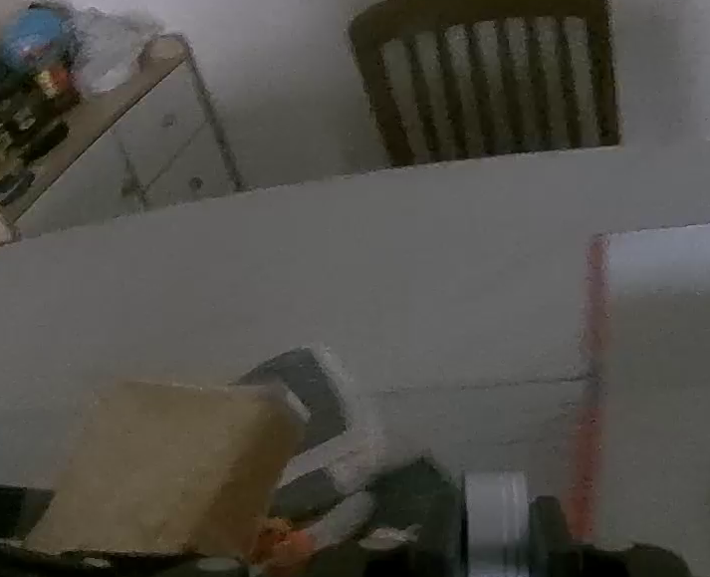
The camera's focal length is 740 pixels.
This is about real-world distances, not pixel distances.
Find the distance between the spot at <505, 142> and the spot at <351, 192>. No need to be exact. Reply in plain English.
The spot at <505, 142> and the spot at <351, 192> are 0.7 m apart.
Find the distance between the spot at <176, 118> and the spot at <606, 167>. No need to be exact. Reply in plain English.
The spot at <176, 118> and the spot at <606, 167> are 0.9 m apart.
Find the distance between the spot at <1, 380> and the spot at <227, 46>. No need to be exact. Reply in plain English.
The spot at <1, 380> and the spot at <227, 46> are 0.9 m apart.
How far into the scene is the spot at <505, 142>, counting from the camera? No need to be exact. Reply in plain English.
From where the picture was taken, the spot at <505, 142> is about 1.3 m away.
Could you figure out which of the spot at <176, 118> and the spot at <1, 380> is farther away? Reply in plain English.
From the camera's viewpoint, the farther of the spot at <176, 118> and the spot at <1, 380> is the spot at <176, 118>.
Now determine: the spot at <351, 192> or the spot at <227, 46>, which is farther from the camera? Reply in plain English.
As for the spot at <351, 192> and the spot at <227, 46>, the farther away is the spot at <227, 46>.
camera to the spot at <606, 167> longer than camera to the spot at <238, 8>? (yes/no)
No.
